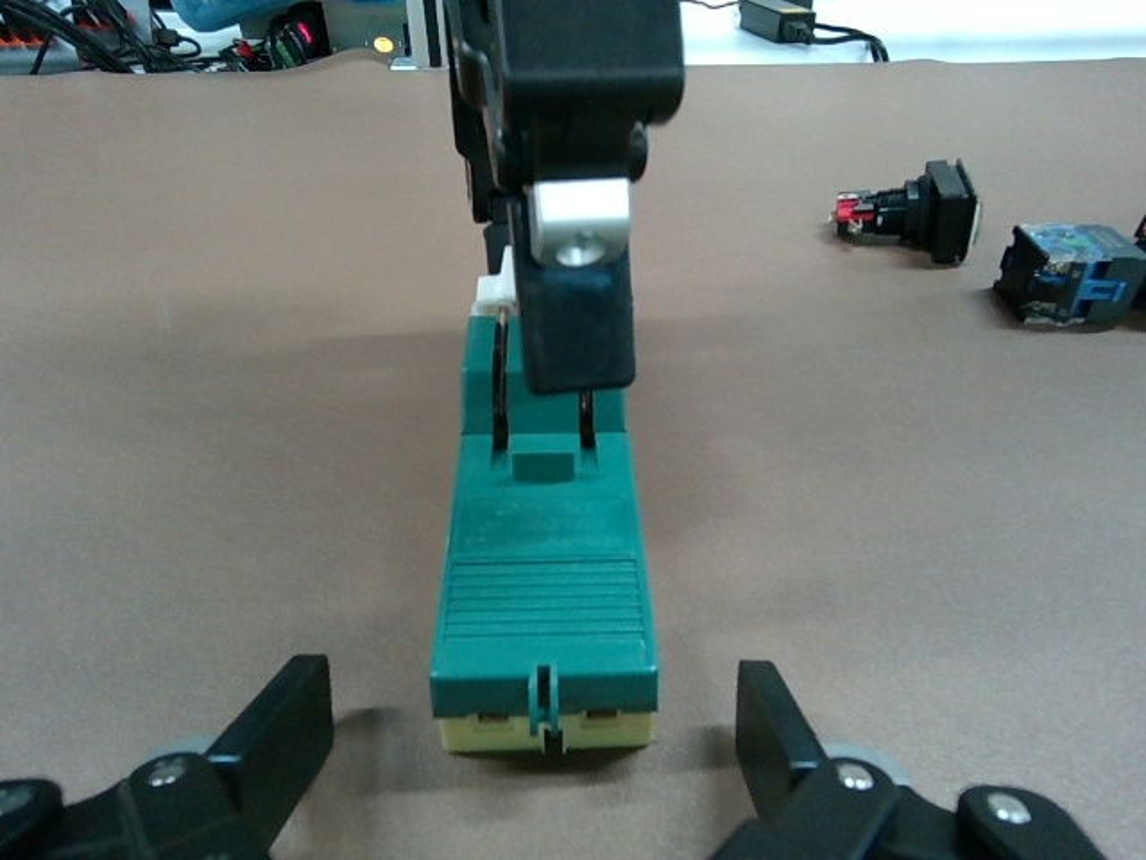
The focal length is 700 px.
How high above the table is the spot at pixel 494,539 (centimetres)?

3.1

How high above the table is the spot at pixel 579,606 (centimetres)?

3.1

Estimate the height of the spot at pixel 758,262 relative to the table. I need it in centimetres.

0.0

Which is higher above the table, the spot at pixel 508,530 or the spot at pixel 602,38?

spot at pixel 602,38

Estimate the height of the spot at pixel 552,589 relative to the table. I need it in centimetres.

3.1

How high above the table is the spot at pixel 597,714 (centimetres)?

1.6

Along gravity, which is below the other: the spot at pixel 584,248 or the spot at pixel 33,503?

spot at pixel 33,503

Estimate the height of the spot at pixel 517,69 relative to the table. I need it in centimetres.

12.3

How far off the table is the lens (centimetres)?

14.5

